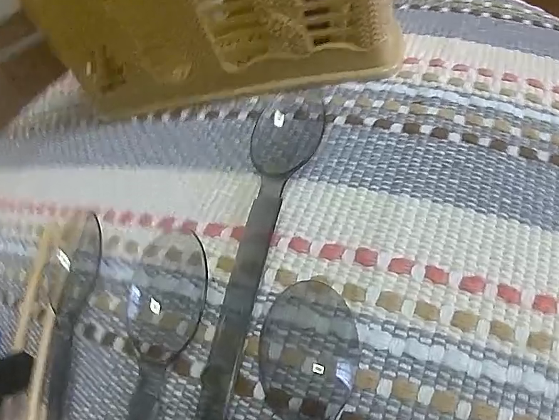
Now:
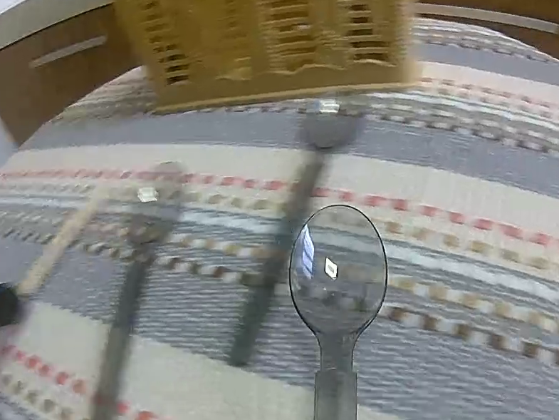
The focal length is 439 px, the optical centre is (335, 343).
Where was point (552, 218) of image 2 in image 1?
[558, 270]
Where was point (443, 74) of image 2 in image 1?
[432, 51]
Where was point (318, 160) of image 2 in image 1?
[270, 191]
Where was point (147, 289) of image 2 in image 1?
[83, 371]
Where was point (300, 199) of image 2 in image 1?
[247, 250]
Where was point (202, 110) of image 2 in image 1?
[146, 119]
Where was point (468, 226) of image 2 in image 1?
[449, 287]
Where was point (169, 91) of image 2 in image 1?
[105, 99]
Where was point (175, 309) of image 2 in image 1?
[113, 399]
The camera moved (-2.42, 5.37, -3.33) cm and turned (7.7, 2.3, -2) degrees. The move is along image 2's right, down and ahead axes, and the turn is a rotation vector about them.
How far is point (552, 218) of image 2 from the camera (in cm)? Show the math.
Same point in image 1: (558, 270)
Lens distortion: too large to triangulate
Estimated depth ≈ 18.0 cm
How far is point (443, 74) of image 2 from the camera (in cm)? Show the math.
Same point in image 1: (432, 51)
Lens distortion: too large to triangulate
Estimated depth ≈ 24.9 cm
